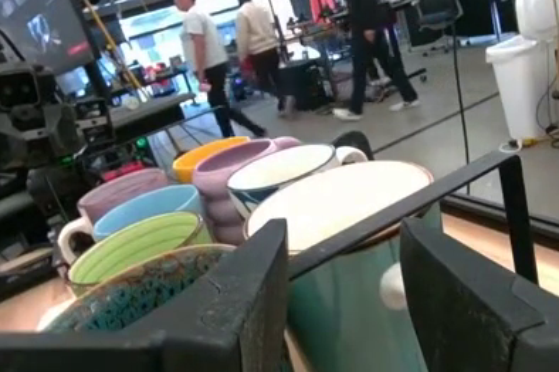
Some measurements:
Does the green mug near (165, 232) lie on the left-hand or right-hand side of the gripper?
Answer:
left
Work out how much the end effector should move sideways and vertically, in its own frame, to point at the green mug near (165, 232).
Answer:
left by 11.0 centimetres and down by 11.0 centimetres
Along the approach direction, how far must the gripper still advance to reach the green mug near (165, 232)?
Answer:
19.0 centimetres
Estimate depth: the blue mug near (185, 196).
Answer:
40.7 centimetres
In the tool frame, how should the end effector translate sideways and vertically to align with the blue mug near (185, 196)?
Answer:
left by 11.7 centimetres and down by 12.1 centimetres
